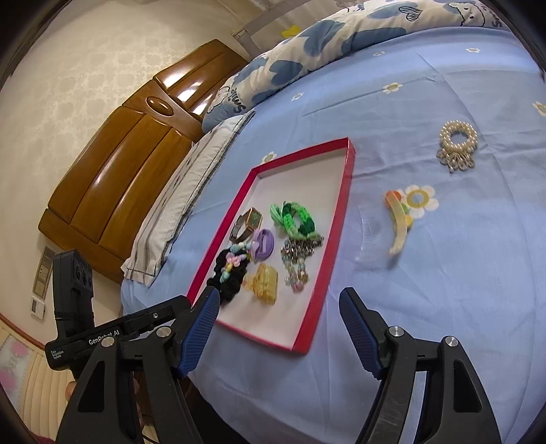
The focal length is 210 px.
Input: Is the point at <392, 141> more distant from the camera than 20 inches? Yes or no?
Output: No
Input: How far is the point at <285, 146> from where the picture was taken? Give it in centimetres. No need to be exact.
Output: 43
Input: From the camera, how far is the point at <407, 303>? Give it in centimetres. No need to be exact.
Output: 14
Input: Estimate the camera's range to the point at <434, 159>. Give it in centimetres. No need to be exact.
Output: 19
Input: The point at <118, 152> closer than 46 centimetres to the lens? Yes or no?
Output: No
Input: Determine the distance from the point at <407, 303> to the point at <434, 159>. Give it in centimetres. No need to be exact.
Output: 17
